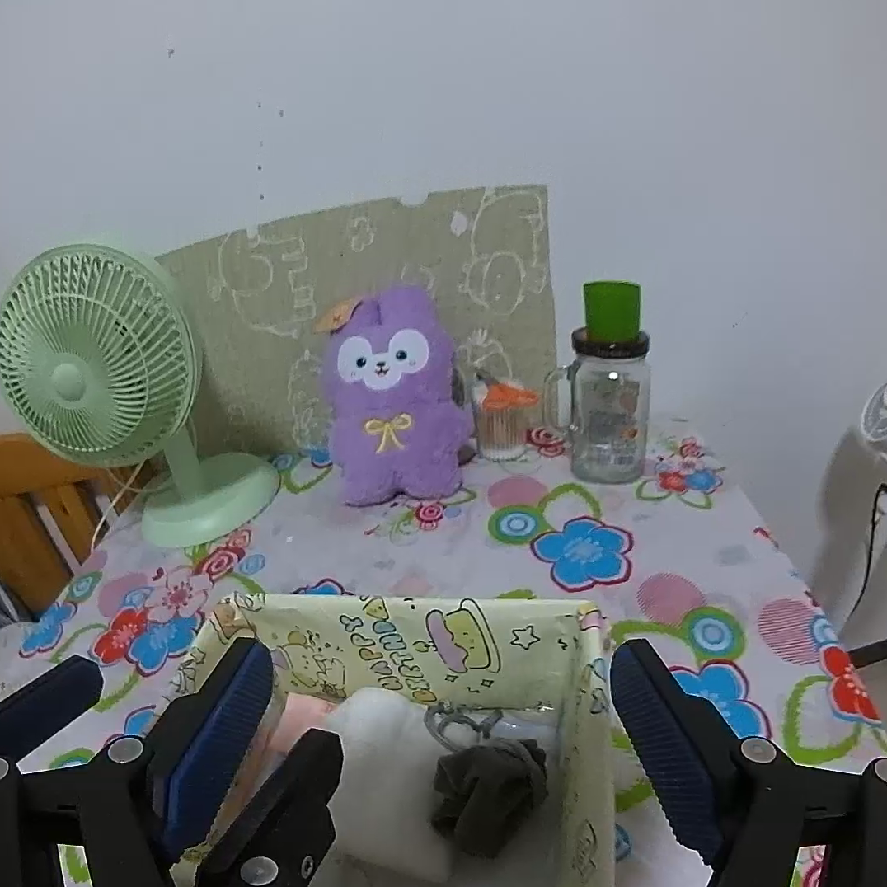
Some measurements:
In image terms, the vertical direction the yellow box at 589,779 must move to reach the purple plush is up.
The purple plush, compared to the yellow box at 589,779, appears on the left side in the image.
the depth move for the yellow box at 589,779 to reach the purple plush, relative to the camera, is farther
